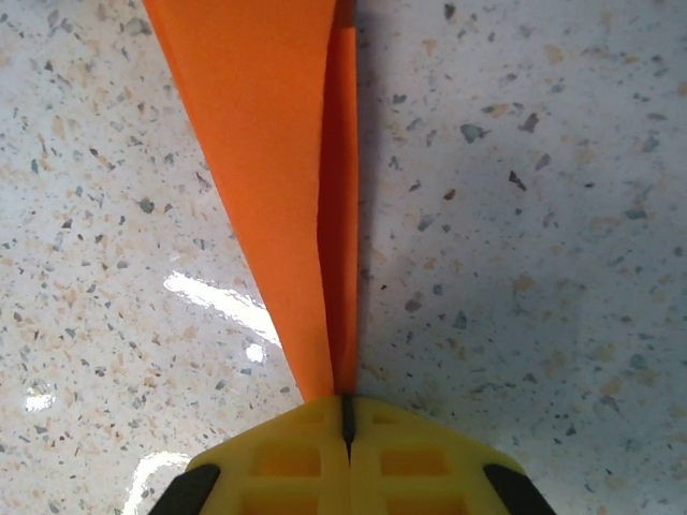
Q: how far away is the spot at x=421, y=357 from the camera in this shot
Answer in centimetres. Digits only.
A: 8.8
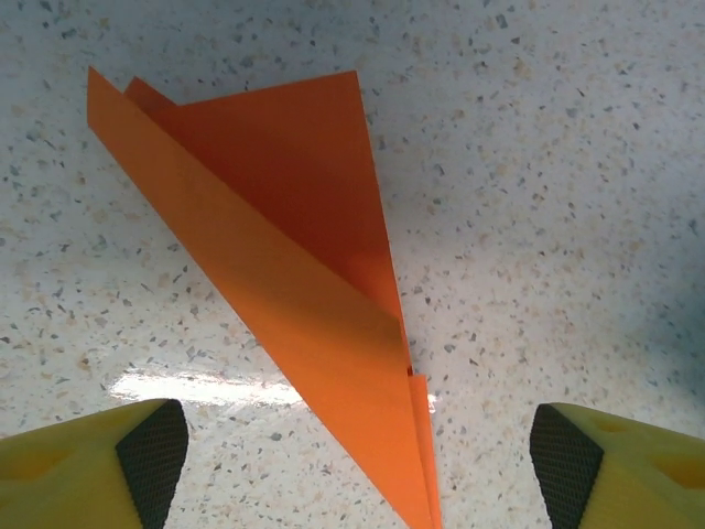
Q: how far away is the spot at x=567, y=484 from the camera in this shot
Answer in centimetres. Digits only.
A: 7.8
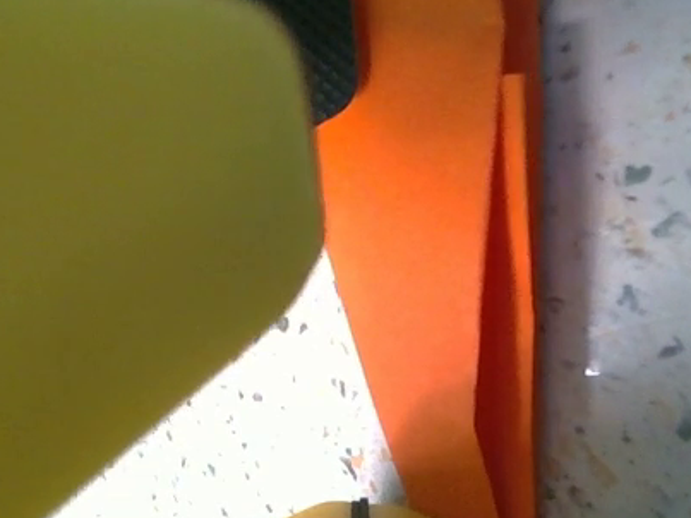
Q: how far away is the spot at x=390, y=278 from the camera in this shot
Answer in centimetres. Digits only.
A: 8.2
